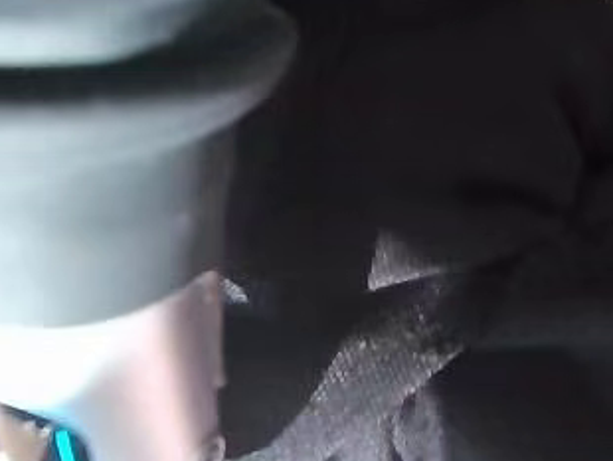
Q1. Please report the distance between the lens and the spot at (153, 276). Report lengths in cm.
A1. 6.8

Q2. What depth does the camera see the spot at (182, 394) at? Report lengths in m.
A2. 0.079

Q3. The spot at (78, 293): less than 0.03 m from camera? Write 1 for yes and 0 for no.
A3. 0

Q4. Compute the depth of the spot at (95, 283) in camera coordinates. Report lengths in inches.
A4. 2.6

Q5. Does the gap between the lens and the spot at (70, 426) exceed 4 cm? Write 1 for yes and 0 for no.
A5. 1

